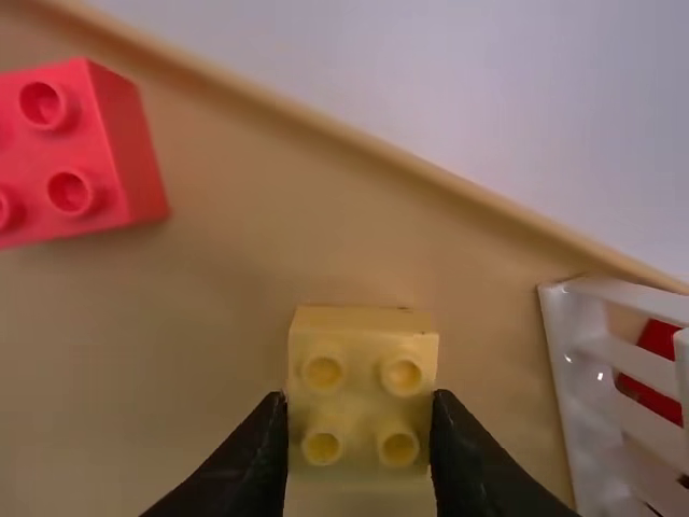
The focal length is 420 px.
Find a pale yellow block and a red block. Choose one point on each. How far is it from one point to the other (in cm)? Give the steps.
Pale yellow block: at (362, 366), depth: about 9.1 cm
Red block: at (80, 175), depth: about 8.0 cm
Gap in the image plane: about 6.7 cm
Depth gap = 9.1 - 8.0 = 1.1 cm
Distance = sqrt(gap in the image plane^2 + depth gap^2) = sqrt(6.7^2 + 1.1^2) = 6.8 cm
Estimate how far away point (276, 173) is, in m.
0.102
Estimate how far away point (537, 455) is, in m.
0.119
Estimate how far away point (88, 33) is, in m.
0.095
